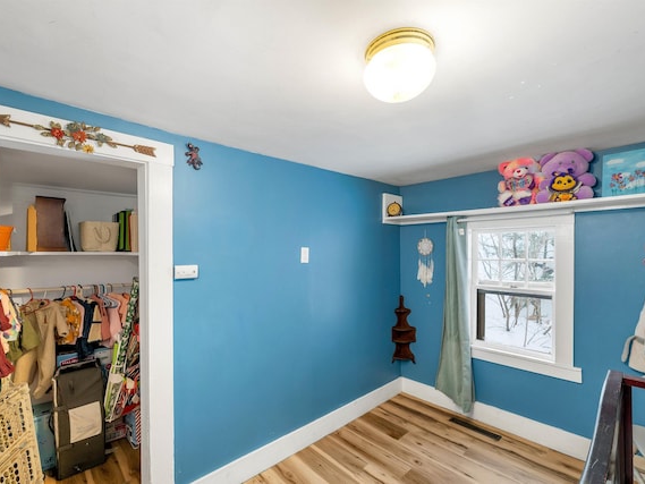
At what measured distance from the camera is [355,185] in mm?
2941

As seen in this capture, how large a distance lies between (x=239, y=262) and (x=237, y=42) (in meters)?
1.40

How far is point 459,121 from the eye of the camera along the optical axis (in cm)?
171

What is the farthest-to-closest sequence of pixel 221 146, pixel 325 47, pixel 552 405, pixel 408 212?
pixel 408 212
pixel 552 405
pixel 221 146
pixel 325 47

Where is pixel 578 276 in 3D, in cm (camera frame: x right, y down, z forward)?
(191, 25, 233)

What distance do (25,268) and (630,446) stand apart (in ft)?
13.4

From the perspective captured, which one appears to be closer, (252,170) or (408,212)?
(252,170)

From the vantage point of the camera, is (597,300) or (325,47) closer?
(325,47)

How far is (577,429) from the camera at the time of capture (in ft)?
7.63

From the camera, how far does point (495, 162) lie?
8.26 ft

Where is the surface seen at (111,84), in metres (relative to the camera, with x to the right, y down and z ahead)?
(-0.88, -0.66, 1.29)

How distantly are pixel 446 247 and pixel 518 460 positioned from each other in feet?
5.67

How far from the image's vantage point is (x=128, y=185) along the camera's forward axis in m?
2.76

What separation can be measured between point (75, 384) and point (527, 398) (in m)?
3.56

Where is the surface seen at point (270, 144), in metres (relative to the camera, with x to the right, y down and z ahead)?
(-0.34, -0.64, 2.05)

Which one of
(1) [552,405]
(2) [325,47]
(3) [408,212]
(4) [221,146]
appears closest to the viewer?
(2) [325,47]

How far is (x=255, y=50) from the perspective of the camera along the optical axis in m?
1.07

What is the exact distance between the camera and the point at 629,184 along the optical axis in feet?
6.46

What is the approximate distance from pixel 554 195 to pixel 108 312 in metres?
3.70

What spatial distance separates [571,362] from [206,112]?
3.02 m

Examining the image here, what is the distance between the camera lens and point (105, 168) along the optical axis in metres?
2.12

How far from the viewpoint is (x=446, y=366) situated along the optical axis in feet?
9.74

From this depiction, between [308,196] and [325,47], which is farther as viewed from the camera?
[308,196]
